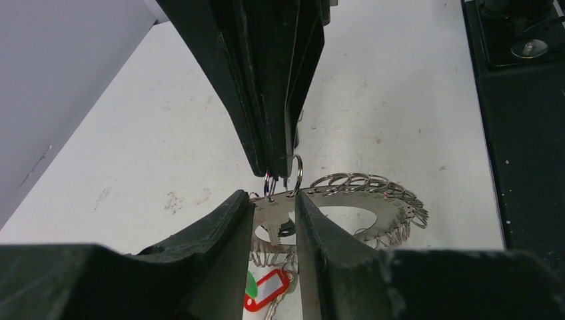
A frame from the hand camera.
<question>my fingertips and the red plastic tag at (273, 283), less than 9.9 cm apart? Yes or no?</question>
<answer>No.</answer>
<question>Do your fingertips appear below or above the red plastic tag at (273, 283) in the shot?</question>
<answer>Above.</answer>
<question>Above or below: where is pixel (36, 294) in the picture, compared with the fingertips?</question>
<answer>Below.</answer>
